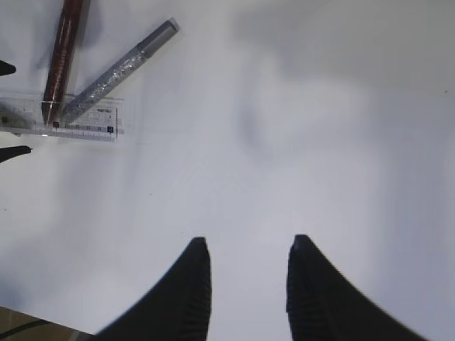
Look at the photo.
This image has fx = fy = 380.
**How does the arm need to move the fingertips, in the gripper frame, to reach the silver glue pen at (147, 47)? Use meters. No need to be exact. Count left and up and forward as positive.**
0.08, 0.03, 0.22

